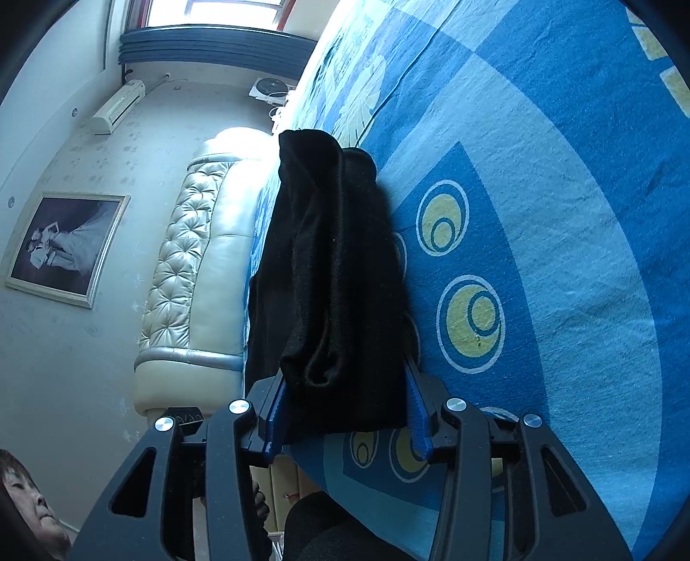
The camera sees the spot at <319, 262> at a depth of 11.5 centimetres.
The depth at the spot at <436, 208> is 11.3 centimetres.
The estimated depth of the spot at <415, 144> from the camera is 13.2 centimetres.
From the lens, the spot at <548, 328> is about 6.1 centimetres away.
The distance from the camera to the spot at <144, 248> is 126.7 centimetres.
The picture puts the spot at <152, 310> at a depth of 101.9 centimetres.
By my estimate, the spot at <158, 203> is 139.2 centimetres from the camera.
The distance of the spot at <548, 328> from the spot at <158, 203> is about 200.0 centimetres.
